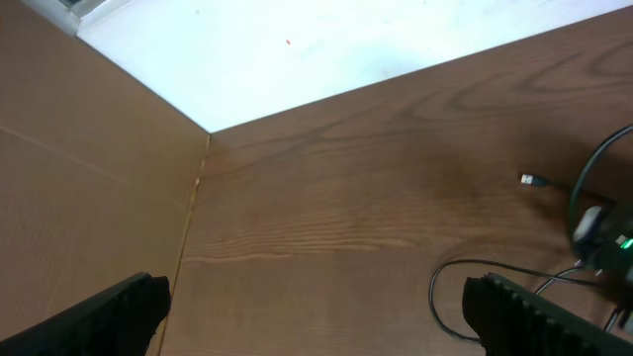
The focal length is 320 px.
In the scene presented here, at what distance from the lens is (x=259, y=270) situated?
0.61 meters

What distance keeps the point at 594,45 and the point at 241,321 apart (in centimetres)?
75.2

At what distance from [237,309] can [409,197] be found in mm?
377

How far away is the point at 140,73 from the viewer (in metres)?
0.68

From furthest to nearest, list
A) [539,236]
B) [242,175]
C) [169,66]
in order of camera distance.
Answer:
[242,175] → [169,66] → [539,236]

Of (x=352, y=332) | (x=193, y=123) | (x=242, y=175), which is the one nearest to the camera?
(x=352, y=332)

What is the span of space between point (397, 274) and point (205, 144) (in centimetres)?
60.3

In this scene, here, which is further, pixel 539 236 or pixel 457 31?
pixel 457 31

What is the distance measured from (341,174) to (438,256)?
0.765ft

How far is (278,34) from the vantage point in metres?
0.58

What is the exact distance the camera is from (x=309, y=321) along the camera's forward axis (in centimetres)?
52.8

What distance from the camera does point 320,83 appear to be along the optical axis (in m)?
0.69

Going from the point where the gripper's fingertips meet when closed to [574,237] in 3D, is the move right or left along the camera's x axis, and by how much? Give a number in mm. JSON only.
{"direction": "right", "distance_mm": 260}

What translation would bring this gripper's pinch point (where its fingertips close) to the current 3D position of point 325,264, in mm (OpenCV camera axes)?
(13, 116, 463)

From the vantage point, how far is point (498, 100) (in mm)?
540

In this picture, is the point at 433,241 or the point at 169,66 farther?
the point at 169,66

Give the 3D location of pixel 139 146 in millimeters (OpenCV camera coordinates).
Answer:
(-381, -67, 680)

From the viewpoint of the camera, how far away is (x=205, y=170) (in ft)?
2.69

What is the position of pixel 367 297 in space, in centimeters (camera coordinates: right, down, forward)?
(7.6, 18.6, 50.3)

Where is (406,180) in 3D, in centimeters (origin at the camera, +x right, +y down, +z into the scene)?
(15.2, 0.3, 55.6)

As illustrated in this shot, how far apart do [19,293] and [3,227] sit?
98 mm

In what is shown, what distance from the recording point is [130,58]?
2.127ft

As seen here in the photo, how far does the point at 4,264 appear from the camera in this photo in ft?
1.49

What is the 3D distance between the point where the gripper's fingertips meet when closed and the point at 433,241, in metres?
0.44

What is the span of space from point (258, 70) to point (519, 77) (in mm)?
485

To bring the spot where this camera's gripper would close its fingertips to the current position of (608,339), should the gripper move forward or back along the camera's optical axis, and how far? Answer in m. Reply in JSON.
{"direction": "back", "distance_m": 0.035}

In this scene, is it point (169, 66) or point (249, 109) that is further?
point (249, 109)
